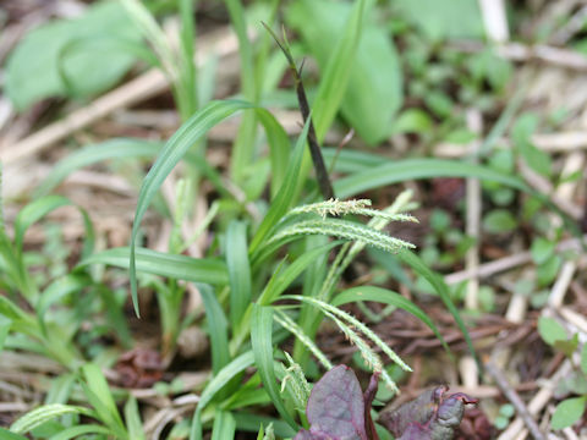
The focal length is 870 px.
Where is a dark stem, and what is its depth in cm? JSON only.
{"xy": [306, 117], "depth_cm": 34.8}
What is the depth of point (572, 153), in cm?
46.6
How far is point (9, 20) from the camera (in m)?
0.583
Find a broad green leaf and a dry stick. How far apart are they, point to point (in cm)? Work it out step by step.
Broad green leaf: at (164, 264), depth ≈ 34.5 cm
Dry stick: at (472, 213), depth ≈ 45.2 cm
Offset across the image ≈ 14.5 cm
Depth offset = 45.2 - 34.5 = 10.7 cm
Distance = sqrt(offset across the image^2 + depth offset^2) = sqrt(14.5^2 + 10.7^2) = 18.0 cm
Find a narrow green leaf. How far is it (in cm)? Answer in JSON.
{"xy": [169, 164], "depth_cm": 32.1}
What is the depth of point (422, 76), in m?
0.515
